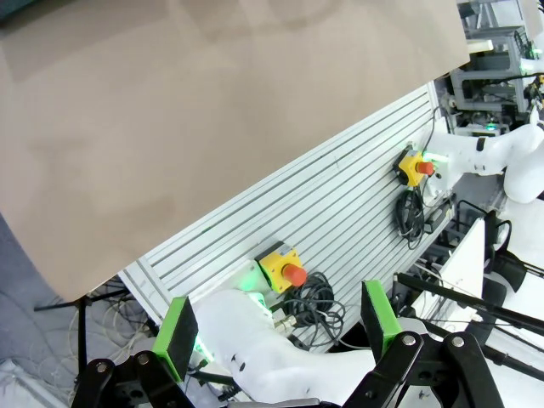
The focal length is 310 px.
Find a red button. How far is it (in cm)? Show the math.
Location: (295, 274)
Opposite edges: (284, 266), (304, 281)
Size in the image = sqrt((304 - 284)**2 + (281 - 266)**2) = 25 px
Actual size ~ 5.1 cm
Distance = focal length * actual size / size in the image = 310 * 5.1 / 25 = 63.2 cm
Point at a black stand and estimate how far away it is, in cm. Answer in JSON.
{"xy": [82, 344], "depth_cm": 57.5}
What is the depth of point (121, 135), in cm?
33.9
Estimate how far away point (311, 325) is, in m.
0.773
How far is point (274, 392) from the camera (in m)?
0.399
